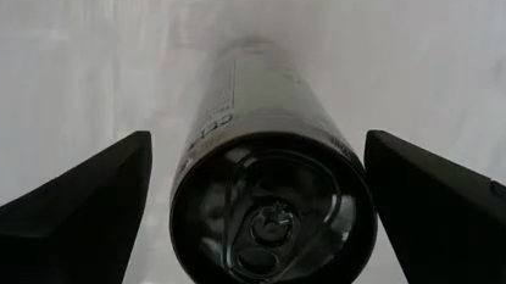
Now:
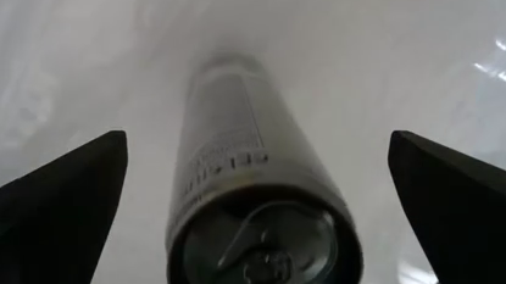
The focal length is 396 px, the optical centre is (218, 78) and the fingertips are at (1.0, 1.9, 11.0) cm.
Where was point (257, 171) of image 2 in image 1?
[222, 132]
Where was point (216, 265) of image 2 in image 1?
[218, 229]
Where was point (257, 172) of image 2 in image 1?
[222, 133]
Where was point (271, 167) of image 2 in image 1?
[235, 124]
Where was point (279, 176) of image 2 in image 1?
[243, 128]
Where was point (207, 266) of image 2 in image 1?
[210, 232]
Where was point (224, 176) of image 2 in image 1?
[197, 147]
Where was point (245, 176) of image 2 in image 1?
[212, 140]
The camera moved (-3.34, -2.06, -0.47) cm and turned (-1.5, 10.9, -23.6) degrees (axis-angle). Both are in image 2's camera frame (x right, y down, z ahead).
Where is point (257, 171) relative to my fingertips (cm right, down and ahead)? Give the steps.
Same point in image 1: (222, 132)
Lens distortion: small
With the camera's turn undone = (222, 132) rotated by (1.5, -10.9, 23.6) degrees = (128, 104)
Shift in x = 128 - 257 = -129 px
Pixels from centre = 128 - 218 = -90 px
Depth = (focal length * move right - pixels from centre * move ahead) / shift = (396 * (-3.34) - (-90) * (-0.47)) / (-129) = (-1322.64 - 42.3) / (-129) = -1364.94 / (-129) = 10.6 cm
Right of the camera = (x - centre x) * depth / focal length = (257 - 218) * 10.6 / 396 = 1.0 cm
Down from the camera = (y - centre y) * depth / focal length = (171 - 78) * 10.6 / 396 = 2.5 cm
Offset = (right, down, depth) - fingertips = (1.0, 2.5, 10.6) - (1.0, 1.9, 11.0) = (0.0, 0.6, -0.4) cm
Between the fingers? yes
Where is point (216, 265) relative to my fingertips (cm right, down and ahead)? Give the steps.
Same point in image 1: (218, 229)
Lens distortion: small
With the camera's turn undone = (218, 229) rotated by (1.5, -10.9, 23.6) degrees = (84, 194)
Shift in x = 84 - 216 = -132 px
Pixels from centre = 84 - 218 = -134 px
Depth = (focal length * move right - pixels from centre * move ahead) / shift = (396 * (-3.34) - (-134) * (-0.47)) / (-132) = (-1322.64 - 62.98) / (-132) = -1385.62 / (-132) = 10.5 cm
Right of the camera = (x - centre x) * depth / focal length = (216 - 218) * 10.5 / 396 = -0.1 cm
Down from the camera = (y - centre y) * depth / focal length = (265 - 78) * 10.5 / 396 = 5.0 cm
Offset = (right, down, depth) - fingertips = (-0.1, 5.0, 10.5) - (1.0, 1.9, 11.0) = (-1.1, 3.1, -0.5) cm
Between the fingers? no
